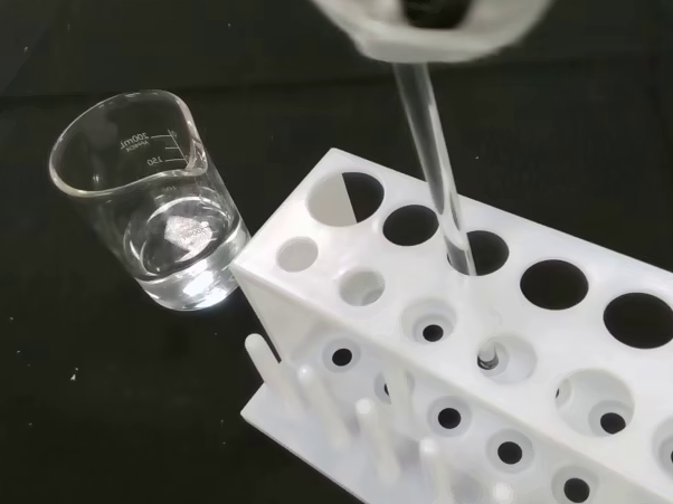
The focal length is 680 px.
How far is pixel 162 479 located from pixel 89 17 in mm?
419

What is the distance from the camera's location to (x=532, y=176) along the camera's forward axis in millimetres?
376

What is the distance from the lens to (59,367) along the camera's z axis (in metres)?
0.366

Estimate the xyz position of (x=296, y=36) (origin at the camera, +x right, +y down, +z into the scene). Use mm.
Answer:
(-29, -158, 501)

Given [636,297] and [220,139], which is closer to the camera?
[636,297]

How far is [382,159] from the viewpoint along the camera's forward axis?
1.338ft

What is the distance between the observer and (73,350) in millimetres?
370

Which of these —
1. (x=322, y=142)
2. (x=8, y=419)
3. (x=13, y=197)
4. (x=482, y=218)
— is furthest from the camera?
(x=13, y=197)

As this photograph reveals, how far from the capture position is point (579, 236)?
34.7 centimetres

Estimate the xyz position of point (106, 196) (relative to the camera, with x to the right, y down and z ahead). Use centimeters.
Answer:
(-9.7, -2.4, 29.0)

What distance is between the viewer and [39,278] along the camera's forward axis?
40.8 centimetres

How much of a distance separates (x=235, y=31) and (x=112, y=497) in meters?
0.348

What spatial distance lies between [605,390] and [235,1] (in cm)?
43.9

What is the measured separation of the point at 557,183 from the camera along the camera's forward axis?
36.9 cm

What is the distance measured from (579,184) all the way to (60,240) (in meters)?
0.306

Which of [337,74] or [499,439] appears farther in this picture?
[337,74]

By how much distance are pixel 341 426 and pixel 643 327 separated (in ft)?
0.467

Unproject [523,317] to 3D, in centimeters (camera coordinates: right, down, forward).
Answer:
(6.2, 2.2, 22.6)

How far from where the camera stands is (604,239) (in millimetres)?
342

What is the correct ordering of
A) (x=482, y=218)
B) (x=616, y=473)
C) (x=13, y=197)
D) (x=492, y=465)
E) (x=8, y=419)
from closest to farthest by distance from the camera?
(x=616, y=473) < (x=482, y=218) < (x=492, y=465) < (x=8, y=419) < (x=13, y=197)

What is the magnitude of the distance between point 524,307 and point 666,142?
199mm

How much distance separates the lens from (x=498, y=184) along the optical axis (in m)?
0.378

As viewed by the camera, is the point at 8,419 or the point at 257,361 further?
the point at 8,419
